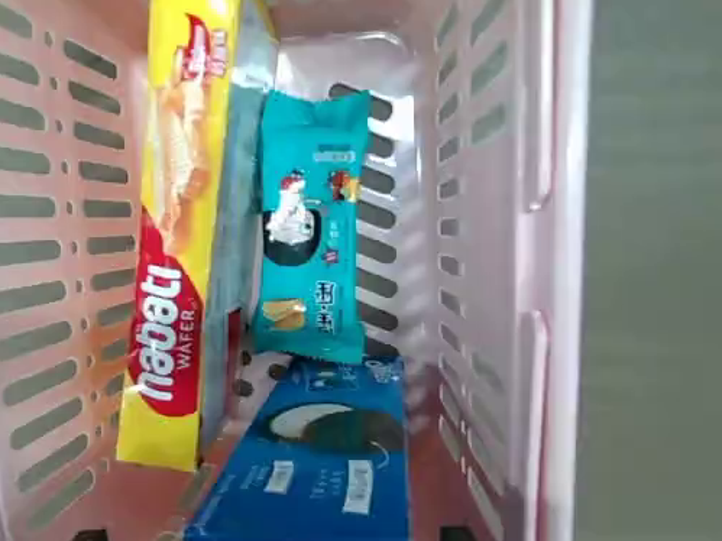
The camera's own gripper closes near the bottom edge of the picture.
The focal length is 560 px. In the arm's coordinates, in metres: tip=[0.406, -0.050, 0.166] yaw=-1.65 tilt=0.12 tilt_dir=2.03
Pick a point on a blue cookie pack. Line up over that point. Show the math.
Blue cookie pack: at (310, 522)
Going straight down, the gripper lands at: (280, 531)
Gap right in the image ≈ 0.009 m
Gap up in the image ≈ 0.008 m
Image right, in the arm's axes = (cos(yaw), sin(yaw)) = (cos(-1.65), sin(-1.65)) = (-0.079, -0.997)
Image up, in the arm's axes = (-sin(yaw), cos(yaw)) = (0.997, -0.079)
Move = gap right × image right + gap up × image up = 0.009 × (-0.079, -0.997) + 0.008 × (0.997, -0.079) = (0.007, -0.010) m
Target = tip + move = (0.406, -0.050) + (0.007, -0.010) = (0.413, -0.060) m
Length of the move = √(0.007² + (-0.010)²) = 0.012 m
Lined up already (within 0.02 m)? 0.012 < 0.02, so yes
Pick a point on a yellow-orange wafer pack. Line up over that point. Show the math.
Yellow-orange wafer pack: at (181, 275)
Going straight down, the gripper lands at: (280, 531)
Gap right in the image ≈ -0.046 m
Gap up in the image ≈ 0.067 m
Image right, in the arm's axes = (cos(yaw), sin(yaw)) = (cos(-1.65), sin(-1.65)) = (-0.079, -0.997)
Image up, in the arm's axes = (-sin(yaw), cos(yaw)) = (0.997, -0.079)
Move = gap right × image right + gap up × image up = -0.046 × (-0.079, -0.997) + 0.067 × (0.997, -0.079) = (0.070, 0.041) m
Target = tip + move = (0.406, -0.050) + (0.070, 0.041) = (0.476, -0.009) m
Length of the move = √(0.070² + 0.041²) = 0.081 m
Lined up already (within 0.02 m)? 0.081 ≥ 0.02, so no
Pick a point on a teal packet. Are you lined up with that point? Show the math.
Teal packet: at (310, 246)
Going straight down, the gripper lands at: (280, 531)
Gap right in the image ≈ -0.005 m (measured in the arm's xy plane; from this camera angle, the point appears right of the landing spot)
Gap up in the image ≈ 0.075 m
Image right, in the arm's axes = (cos(yaw), sin(yaw)) = (cos(-1.65), sin(-1.65)) = (-0.079, -0.997)
Image up, in the arm's axes = (-sin(yaw), cos(yaw)) = (0.997, -0.079)
Move = gap right × image right + gap up × image up = -0.005 × (-0.079, -0.997) + 0.075 × (0.997, -0.079) = (0.075, -0.001) m
Target = tip + move = (0.406, -0.050) + (0.075, -0.001) = (0.481, -0.051) m
Length of the move = √(0.075² + (-0.001)²) = 0.075 m
Lined up (within 0.02 m)? 0.075 ≥ 0.02, so no
